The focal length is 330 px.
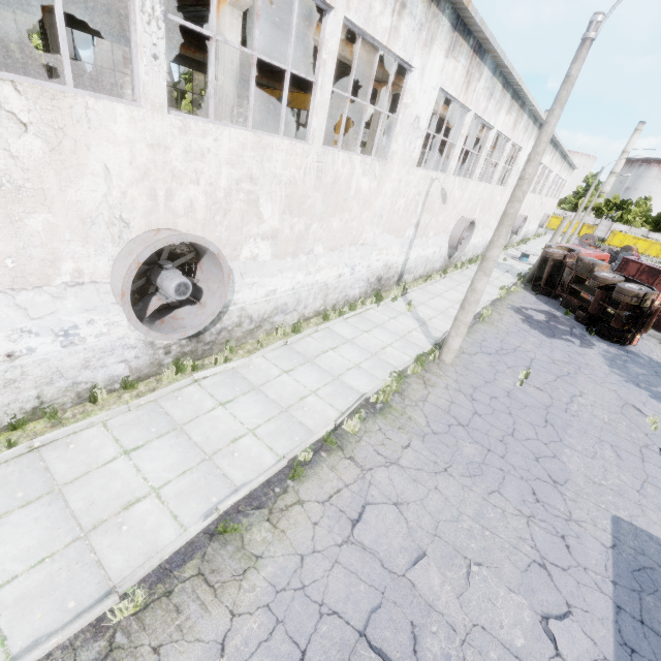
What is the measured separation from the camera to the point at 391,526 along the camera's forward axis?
226 inches

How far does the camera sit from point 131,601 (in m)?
4.20

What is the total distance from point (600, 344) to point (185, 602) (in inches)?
736

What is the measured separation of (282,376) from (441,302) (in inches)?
409

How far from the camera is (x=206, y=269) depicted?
7531mm

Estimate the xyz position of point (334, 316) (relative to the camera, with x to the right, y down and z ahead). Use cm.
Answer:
(13, -50, 1195)

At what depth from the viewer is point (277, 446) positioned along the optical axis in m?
6.74

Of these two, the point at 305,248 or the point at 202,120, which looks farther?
the point at 305,248

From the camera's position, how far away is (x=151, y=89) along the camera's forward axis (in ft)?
17.2

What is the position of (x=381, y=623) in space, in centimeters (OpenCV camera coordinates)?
(69, 396, 447)

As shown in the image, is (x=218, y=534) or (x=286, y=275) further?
(x=286, y=275)

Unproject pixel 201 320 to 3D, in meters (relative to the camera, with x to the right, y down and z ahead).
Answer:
(-2.83, -0.22, 7.28)

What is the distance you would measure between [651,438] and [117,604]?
13.3 meters

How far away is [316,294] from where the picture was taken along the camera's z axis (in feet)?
37.6

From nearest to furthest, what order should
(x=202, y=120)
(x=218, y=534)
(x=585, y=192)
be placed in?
(x=218, y=534), (x=202, y=120), (x=585, y=192)

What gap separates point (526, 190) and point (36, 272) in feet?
34.7

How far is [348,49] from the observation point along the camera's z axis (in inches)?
451

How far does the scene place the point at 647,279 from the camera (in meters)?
20.0

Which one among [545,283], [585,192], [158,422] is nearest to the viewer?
[158,422]

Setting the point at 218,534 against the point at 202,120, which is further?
the point at 202,120

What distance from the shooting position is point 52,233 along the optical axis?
5102mm

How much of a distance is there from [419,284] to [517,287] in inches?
290

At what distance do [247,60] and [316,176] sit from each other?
2237cm
